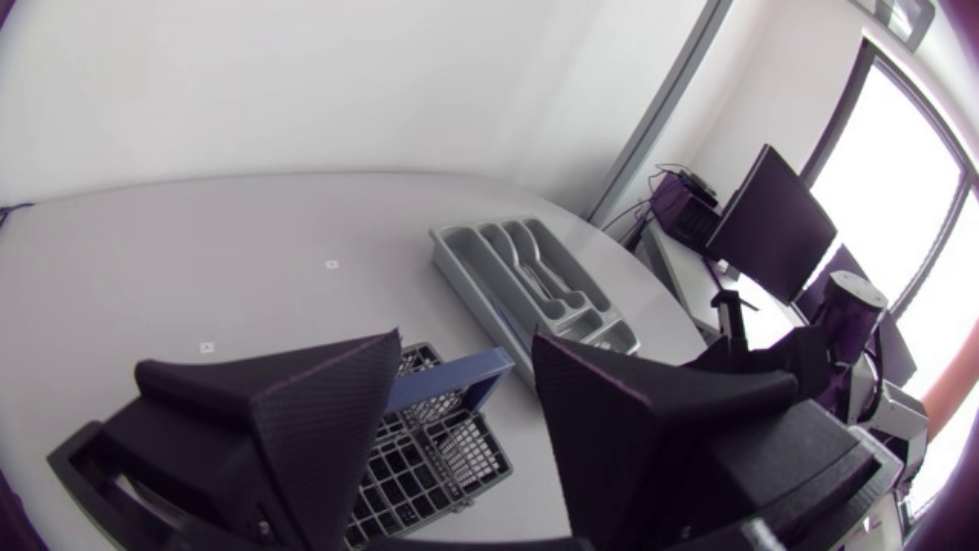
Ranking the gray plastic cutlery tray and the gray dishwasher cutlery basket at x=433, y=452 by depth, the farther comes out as the gray plastic cutlery tray.
